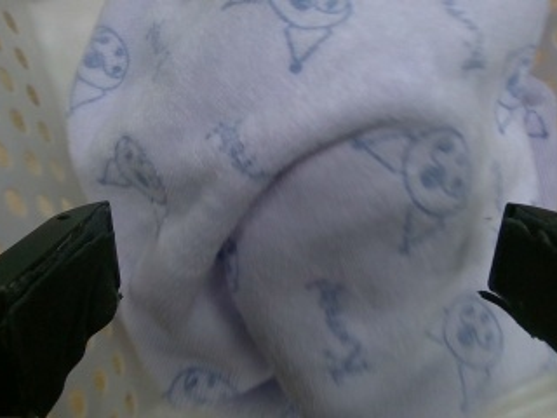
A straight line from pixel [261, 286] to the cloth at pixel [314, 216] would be 23 mm long.
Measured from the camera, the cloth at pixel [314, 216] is 84 mm away.
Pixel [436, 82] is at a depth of 81 mm.
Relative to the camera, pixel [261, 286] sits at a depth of 93 mm.
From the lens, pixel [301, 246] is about 87 mm away.
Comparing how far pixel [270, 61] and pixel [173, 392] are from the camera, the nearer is pixel [270, 61].
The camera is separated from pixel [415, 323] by 98 mm.
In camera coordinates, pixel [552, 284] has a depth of 74 mm.
